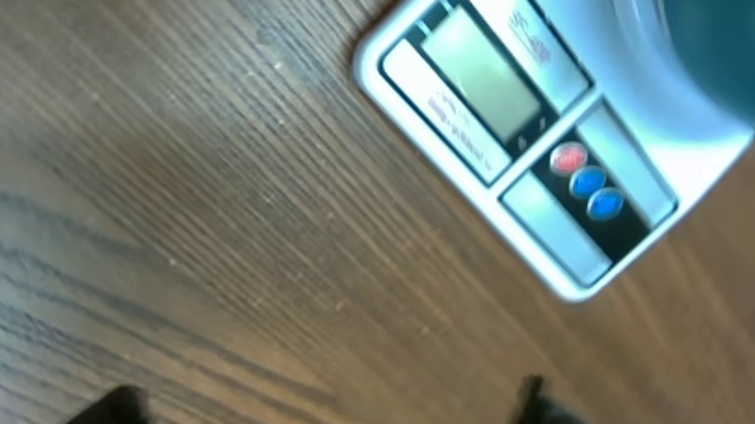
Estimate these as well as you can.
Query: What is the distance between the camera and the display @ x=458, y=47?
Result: 8.2 inches.
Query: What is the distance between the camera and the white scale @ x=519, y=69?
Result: 8.6 inches.
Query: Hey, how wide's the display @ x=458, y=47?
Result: 0.8 inches.
